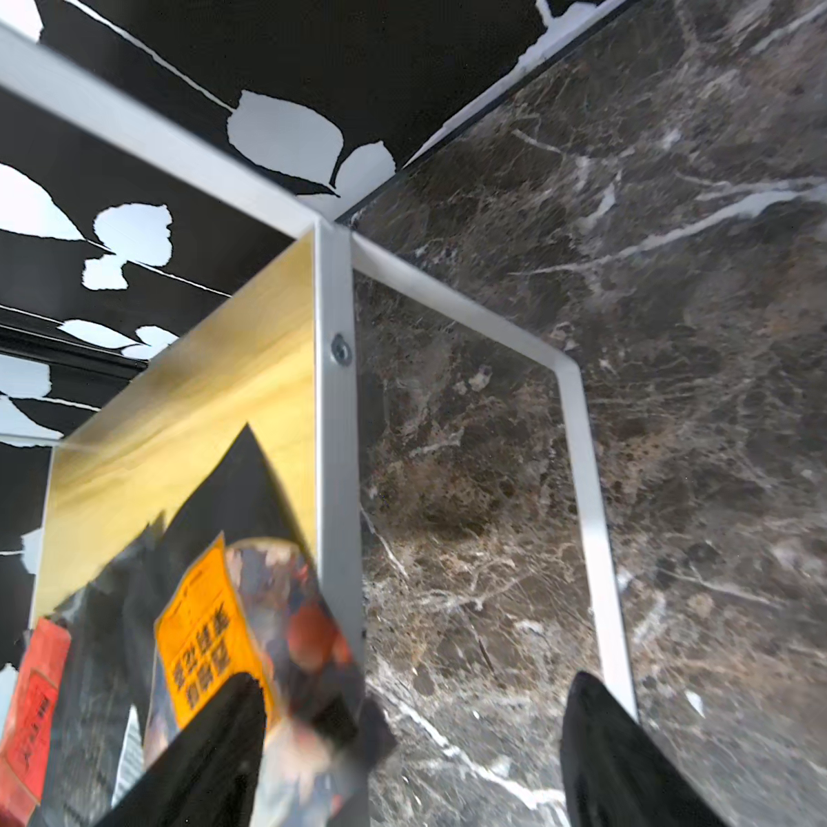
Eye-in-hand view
fingertips to the white frame bar @ x=91, y=93 along approach axis (centimetres) = 4.8
lateral correction for the white frame bar @ x=91, y=93 (centimetres; positive means right) = -6.4
gripper line to the white frame bar @ x=91, y=93, vertical (wrist cam) (centimetres; positive means down) = -10.2
